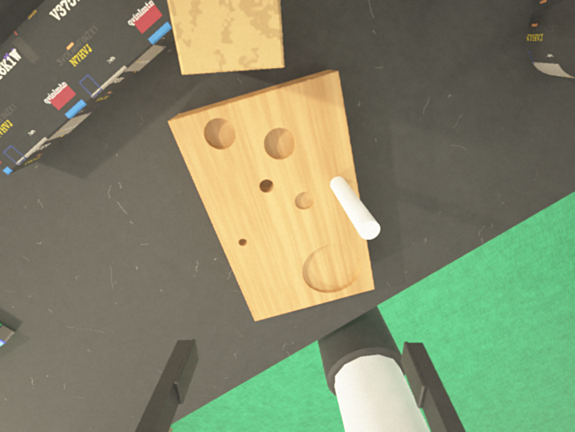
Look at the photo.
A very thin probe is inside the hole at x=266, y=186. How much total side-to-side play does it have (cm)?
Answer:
1.0
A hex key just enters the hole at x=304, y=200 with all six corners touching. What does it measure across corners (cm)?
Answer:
1.4
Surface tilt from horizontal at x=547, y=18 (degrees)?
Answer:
86
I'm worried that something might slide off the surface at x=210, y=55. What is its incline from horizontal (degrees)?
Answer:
0
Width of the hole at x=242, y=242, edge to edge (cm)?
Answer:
0.7
